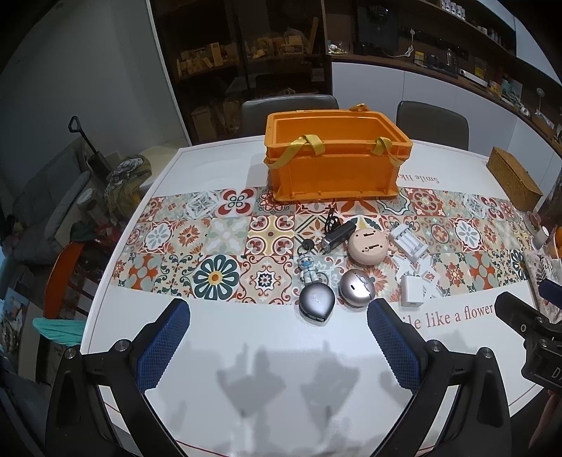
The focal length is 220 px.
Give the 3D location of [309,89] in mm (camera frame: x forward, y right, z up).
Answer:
(1043, 184, 880)

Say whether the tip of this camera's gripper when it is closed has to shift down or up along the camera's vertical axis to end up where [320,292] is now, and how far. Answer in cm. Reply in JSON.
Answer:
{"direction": "down", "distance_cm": 4.5}

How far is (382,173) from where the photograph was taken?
0.40 m

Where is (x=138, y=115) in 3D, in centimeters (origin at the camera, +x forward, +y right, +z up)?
(125.0, -111.8, 98.5)

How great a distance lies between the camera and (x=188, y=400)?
24.6 cm

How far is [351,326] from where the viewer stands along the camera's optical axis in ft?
0.98

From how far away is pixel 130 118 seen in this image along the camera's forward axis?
1253 mm

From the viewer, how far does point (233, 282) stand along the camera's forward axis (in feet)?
1.21

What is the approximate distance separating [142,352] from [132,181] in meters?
1.40

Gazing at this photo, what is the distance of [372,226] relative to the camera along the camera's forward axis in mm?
409

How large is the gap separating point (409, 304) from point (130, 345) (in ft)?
1.21

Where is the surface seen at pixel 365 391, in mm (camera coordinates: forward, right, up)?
(233, 124, -217)

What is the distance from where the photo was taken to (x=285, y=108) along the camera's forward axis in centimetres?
69.4

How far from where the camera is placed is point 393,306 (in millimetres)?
304

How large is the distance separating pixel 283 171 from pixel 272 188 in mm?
108

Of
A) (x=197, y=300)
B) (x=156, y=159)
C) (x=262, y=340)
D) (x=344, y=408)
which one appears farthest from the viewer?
(x=156, y=159)

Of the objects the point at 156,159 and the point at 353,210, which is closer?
the point at 353,210

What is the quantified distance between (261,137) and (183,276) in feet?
1.78

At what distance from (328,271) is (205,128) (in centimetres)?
124.6

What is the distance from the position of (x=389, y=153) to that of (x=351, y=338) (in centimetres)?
32.8

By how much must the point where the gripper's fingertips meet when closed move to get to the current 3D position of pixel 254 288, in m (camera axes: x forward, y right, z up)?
(0.227, -0.040, -0.048)

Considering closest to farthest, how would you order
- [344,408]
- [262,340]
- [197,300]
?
[344,408] < [262,340] < [197,300]

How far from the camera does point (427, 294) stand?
11.96 inches

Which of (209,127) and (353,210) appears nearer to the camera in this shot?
(353,210)

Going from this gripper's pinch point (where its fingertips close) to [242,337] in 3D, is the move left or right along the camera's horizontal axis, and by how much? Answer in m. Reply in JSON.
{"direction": "left", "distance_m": 0.055}

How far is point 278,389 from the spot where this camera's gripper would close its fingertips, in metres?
0.22

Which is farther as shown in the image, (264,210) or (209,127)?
(209,127)
